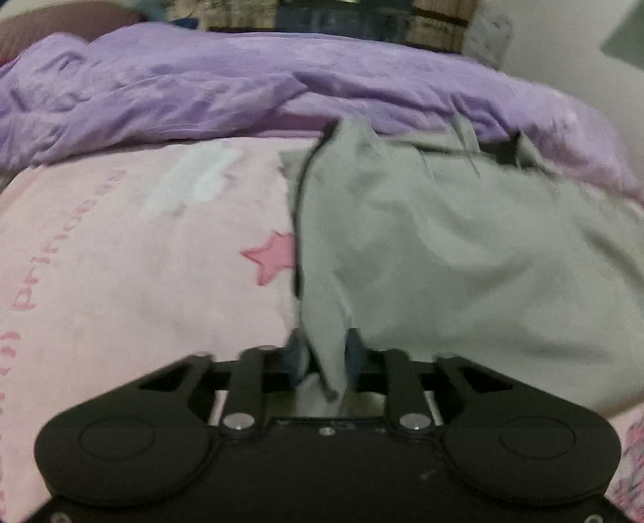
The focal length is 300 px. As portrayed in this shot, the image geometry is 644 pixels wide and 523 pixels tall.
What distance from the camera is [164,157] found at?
315 mm

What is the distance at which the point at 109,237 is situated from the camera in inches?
8.77

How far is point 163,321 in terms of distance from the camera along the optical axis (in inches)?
7.01

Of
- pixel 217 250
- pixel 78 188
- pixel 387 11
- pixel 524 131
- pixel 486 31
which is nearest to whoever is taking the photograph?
pixel 217 250

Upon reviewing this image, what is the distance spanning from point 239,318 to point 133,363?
3.10 inches

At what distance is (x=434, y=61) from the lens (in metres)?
0.520

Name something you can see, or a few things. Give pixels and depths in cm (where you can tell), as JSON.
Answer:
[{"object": "large pale grey-green garment", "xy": [463, 250]}, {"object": "rumpled purple duvet", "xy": [242, 89], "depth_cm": 36.1}, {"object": "pink bed sheet", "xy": [121, 262], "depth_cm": 20.6}]

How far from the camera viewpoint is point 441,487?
0.040 meters

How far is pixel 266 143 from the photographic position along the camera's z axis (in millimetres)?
344

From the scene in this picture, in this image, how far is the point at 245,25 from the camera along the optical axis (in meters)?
1.558

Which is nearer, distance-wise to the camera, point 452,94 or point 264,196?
point 264,196

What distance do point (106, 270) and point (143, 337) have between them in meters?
0.080

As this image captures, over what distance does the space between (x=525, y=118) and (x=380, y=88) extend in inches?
10.20

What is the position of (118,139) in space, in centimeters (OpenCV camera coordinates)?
(-29.0, -17.1, 31.6)

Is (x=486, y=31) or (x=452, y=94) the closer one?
(x=452, y=94)

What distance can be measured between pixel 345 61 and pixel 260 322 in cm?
52.8

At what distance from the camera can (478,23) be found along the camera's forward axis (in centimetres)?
156.2

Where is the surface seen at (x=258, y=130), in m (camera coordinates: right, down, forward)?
(-0.095, -0.176, 0.366)
